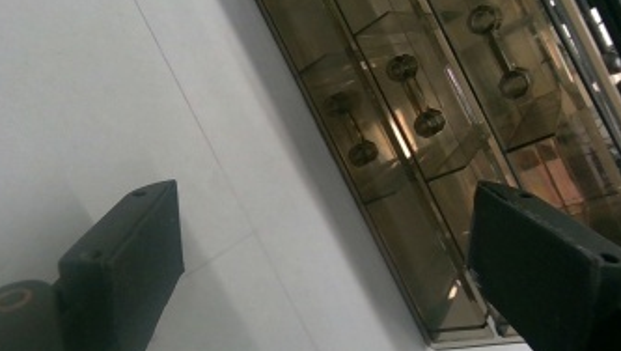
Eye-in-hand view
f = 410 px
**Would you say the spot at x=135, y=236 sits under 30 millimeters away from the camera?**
No.

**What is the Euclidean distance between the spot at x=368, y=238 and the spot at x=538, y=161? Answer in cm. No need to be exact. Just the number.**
8

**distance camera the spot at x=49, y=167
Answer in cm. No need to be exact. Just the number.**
11

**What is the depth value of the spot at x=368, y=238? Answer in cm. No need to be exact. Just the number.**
20

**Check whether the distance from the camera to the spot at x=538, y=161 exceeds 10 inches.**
No.

